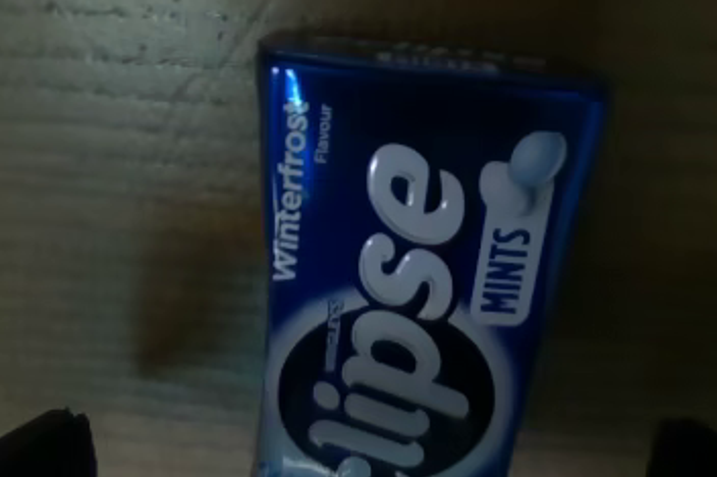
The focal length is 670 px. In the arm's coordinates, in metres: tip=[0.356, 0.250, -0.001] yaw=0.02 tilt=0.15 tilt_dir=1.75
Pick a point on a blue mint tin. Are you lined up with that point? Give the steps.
Blue mint tin: at (424, 349)
Spot straight below the gripper: (381, 419)
Gap right in the picture: about 0.005 m
Gap up in the picture: about 0.022 m
Picture right, in the arm's axes = (cos(yaw), sin(yaw)) = (cos(0.02), sin(0.02)) = (1.000, 0.020)
Picture up, in the arm's axes = (-sin(yaw), cos(yaw)) = (-0.020, 1.000)
Move = gap right * picture right + gap up * picture up = 0.005 * (1.000, 0.020) + 0.022 * (-0.020, 1.000) = (0.005, 0.022) m
New position = tip + move = (0.356, 0.250) + (0.005, 0.022) = (0.361, 0.272) m
Distance to move = sqrt(0.005^2 + 0.022^2) = 0.023 m
Lined up (within 0.02 m)? 0.023 >= 0.02, so no
